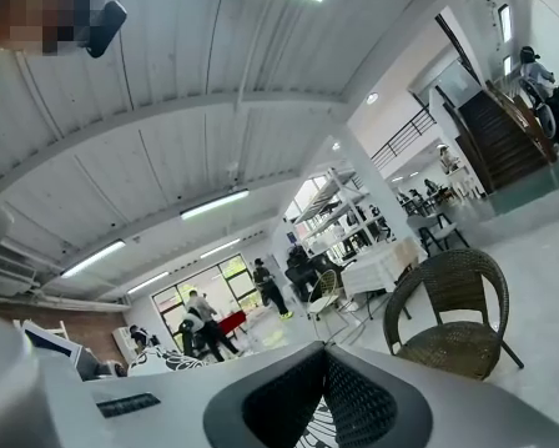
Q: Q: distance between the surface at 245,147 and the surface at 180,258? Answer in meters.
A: Measured point to point, the surface at 245,147 and the surface at 180,258 are 3.435m apart.
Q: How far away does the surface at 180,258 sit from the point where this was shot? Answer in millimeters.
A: Along the camera's viewing axis, the surface at 180,258 is 4756mm out.
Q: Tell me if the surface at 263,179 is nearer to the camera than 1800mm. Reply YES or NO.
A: NO
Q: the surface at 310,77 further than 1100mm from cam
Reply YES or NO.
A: YES
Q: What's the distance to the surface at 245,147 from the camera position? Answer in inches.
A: The surface at 245,147 lies at roughly 111.6in from the camera.
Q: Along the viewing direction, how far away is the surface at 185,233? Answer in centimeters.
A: From the lens, the surface at 185,233 is about 420.3cm away.
